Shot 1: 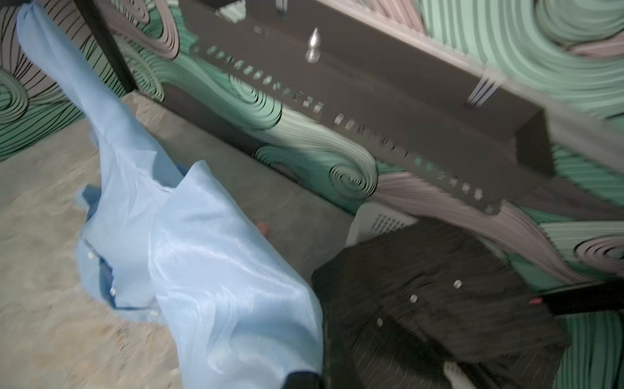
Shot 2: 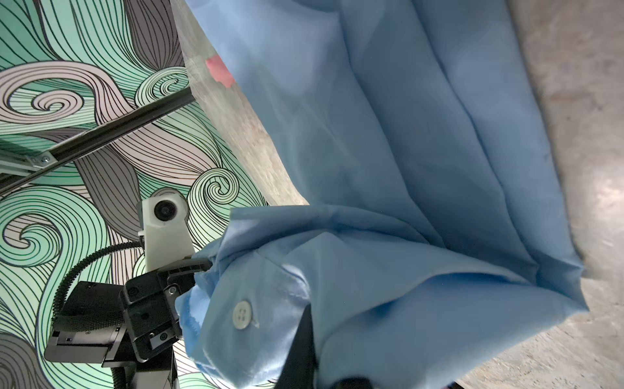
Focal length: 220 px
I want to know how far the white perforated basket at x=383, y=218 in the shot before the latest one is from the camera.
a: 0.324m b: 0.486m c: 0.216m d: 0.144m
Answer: b
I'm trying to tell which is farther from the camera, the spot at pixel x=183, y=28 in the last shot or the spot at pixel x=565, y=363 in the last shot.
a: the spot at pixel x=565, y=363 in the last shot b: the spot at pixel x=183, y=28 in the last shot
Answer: b
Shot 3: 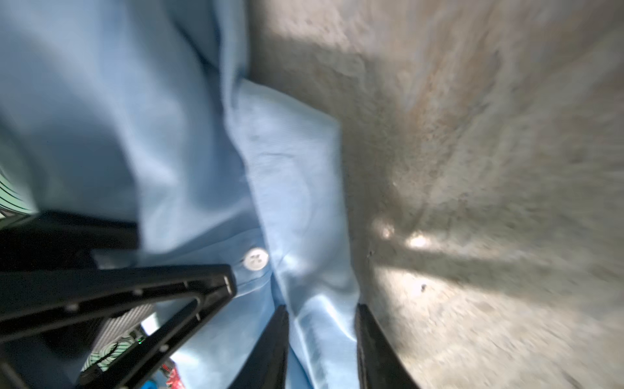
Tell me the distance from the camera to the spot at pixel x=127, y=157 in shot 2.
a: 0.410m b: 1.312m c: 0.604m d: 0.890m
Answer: c
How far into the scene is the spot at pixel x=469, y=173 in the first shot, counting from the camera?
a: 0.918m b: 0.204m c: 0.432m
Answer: b
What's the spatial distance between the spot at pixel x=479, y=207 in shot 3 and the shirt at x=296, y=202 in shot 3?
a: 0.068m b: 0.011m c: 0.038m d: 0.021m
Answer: a
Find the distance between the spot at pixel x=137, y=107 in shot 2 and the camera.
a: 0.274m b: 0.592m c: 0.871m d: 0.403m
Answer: b
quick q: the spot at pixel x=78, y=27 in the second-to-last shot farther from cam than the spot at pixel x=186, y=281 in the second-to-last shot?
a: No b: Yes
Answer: b
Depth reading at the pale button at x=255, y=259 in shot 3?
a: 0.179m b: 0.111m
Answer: b
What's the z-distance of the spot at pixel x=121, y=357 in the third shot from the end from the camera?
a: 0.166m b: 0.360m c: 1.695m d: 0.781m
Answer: b
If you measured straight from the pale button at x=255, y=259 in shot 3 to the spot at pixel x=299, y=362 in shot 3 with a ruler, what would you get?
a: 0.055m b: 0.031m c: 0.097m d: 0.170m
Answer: a
